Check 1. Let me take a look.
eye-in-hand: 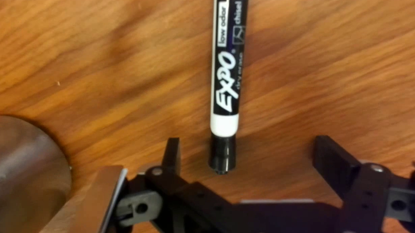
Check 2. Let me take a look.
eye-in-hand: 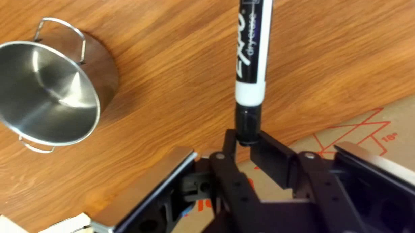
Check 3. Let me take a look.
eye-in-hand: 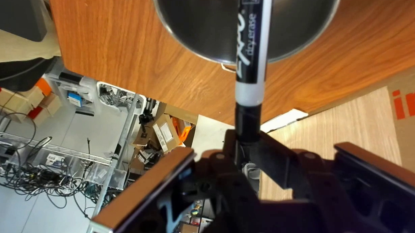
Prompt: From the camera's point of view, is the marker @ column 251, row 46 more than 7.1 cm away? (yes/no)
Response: Yes

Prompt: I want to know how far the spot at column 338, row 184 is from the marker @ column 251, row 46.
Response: Approximately 7.5 cm

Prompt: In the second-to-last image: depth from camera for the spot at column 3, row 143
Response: Approximately 31.7 cm

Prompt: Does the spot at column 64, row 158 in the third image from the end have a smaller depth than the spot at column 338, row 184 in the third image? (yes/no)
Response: No

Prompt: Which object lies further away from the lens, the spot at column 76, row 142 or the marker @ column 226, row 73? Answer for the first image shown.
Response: The spot at column 76, row 142

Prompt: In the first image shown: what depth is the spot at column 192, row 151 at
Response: Approximately 17.9 cm

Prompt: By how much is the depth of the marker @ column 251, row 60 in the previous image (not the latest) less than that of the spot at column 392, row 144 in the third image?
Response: 11.3 cm

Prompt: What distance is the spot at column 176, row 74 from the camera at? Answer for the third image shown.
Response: Approximately 32.9 cm

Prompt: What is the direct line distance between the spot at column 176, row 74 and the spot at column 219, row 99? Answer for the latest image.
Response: Approximately 7.7 cm

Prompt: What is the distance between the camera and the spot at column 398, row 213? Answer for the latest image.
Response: Approximately 10.0 cm

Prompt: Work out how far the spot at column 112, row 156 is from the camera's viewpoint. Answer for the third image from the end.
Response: Approximately 18.8 cm

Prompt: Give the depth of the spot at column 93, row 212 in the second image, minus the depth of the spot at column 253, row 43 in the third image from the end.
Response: 23.1 cm

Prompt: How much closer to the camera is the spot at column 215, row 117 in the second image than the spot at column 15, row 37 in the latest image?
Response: 42.6 cm

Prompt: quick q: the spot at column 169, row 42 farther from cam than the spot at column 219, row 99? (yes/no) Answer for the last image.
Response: No

